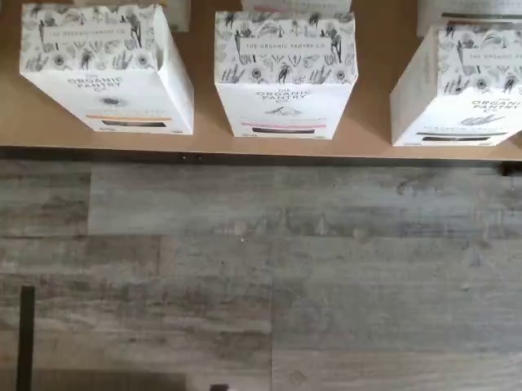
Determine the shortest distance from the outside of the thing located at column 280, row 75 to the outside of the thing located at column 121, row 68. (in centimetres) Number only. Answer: 4.3
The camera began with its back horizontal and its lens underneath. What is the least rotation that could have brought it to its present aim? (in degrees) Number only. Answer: 8
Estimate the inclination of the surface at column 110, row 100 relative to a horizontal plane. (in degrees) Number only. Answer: 89
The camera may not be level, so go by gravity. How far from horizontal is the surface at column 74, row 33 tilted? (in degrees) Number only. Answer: 6
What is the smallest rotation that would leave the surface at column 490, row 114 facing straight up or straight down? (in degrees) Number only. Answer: 89
